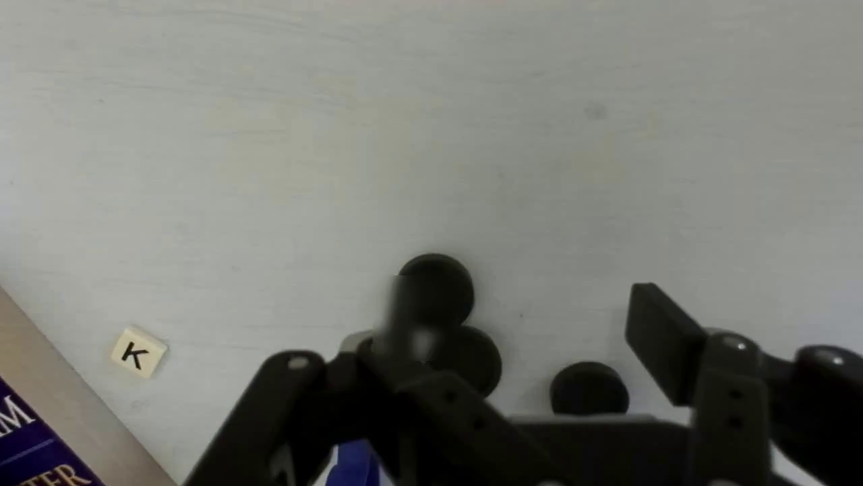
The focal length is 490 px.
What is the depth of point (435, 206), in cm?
18.5
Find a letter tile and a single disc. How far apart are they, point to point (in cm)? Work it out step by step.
Letter tile: pixel (139, 352), depth ~ 21.5 cm
Single disc: pixel (590, 389), depth ~ 19.8 cm
Gap across the image ~ 19.1 cm
Depth gap = 21.5 - 19.8 = 1.7 cm
Total distance = sqrt(gap across the image**2 + depth gap**2) = sqrt(19.1**2 + 1.7**2) = 19.2 cm
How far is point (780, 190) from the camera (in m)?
0.174
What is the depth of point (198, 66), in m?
0.173
